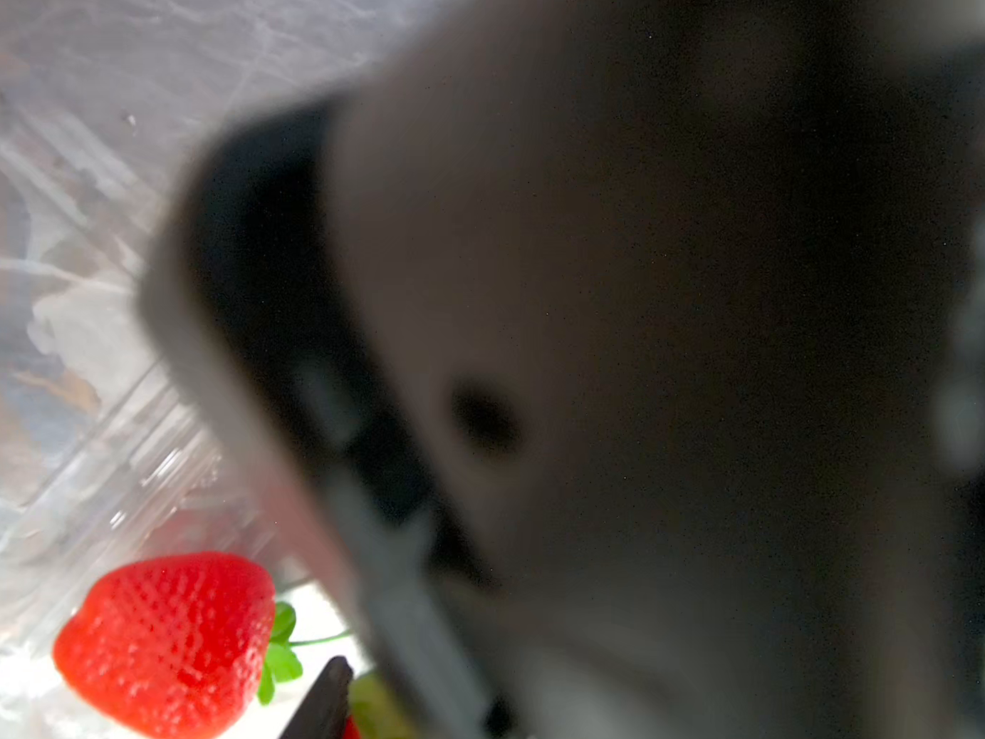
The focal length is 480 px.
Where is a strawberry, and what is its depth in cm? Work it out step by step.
Pixel: (158, 651)
Opposite edges: (89, 592), (261, 681)
Size in the image = sqrt((261 - 89)^2 + (681 - 592)^2) = 194 px
Physical size ≈ 4.1 cm
Depth = focal length * physical size / size in the image = 480 * 4.1 / 194 = 10.1 cm
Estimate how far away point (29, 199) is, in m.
0.112
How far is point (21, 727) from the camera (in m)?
0.131
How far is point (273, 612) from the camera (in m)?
0.119
